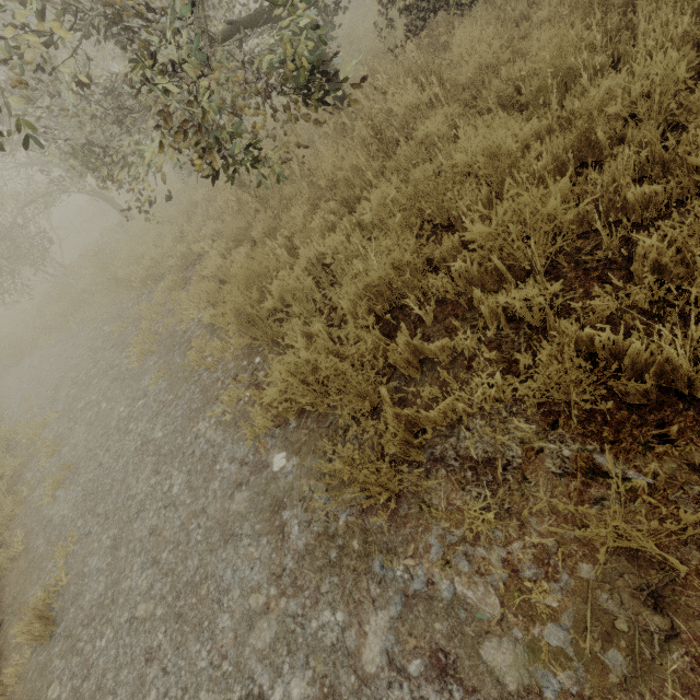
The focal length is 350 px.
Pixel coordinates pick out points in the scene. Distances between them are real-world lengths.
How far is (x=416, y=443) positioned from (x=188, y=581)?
2089 mm

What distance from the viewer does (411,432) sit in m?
2.38

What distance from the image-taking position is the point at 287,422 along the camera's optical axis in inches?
123

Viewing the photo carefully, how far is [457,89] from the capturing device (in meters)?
4.96

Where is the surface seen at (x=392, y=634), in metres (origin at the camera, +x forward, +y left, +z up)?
(1.79, -0.22, -1.46)

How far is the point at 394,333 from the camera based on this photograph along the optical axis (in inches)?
121

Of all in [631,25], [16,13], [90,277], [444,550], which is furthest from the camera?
[90,277]

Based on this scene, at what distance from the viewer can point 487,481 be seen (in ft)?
6.47

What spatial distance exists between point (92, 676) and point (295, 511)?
2.04 metres

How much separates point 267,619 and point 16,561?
13.8ft

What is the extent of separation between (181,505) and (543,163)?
434 centimetres

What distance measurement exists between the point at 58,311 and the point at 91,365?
6421 mm

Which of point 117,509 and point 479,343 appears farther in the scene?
point 117,509

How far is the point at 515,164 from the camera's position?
10.8 ft

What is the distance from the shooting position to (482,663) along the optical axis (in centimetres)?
155

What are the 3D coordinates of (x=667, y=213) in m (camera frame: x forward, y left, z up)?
(2.33, -2.12, 0.91)

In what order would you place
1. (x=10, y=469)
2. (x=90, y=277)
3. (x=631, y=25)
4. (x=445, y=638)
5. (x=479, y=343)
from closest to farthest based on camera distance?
(x=445, y=638) < (x=479, y=343) < (x=631, y=25) < (x=10, y=469) < (x=90, y=277)

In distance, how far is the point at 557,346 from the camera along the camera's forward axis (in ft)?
6.64

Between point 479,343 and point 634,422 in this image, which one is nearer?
point 634,422

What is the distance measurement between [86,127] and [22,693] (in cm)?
763

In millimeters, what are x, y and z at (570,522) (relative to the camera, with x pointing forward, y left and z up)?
(1674, -1054, -824)

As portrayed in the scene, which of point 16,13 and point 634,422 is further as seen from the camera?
point 16,13

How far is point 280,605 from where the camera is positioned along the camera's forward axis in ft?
7.20
